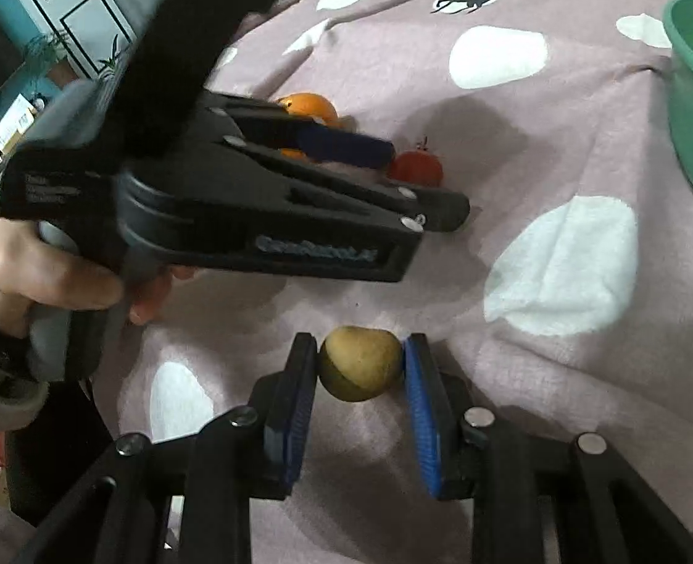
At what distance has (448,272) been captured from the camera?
15.7 cm

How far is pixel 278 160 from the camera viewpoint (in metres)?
0.111

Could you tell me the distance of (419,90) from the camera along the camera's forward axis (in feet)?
0.749

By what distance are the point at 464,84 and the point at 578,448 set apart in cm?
22.3

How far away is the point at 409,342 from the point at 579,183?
100 millimetres

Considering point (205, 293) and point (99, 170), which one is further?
point (205, 293)

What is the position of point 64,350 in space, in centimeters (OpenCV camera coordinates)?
(-11.5, 3.0, 12.1)

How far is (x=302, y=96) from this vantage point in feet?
0.700

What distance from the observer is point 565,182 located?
14.3 cm

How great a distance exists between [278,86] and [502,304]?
249 millimetres

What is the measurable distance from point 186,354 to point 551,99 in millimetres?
224

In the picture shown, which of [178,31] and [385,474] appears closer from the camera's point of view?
[178,31]

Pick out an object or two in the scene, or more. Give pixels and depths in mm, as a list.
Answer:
- small yellow-brown fruit [360,366]: 111 mm

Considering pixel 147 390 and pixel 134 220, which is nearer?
pixel 134 220

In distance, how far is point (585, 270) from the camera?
10.8 centimetres

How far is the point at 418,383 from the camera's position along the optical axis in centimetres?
9.6

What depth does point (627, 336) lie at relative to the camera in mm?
100

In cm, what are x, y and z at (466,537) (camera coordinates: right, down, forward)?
(3.1, 7.1, 8.3)
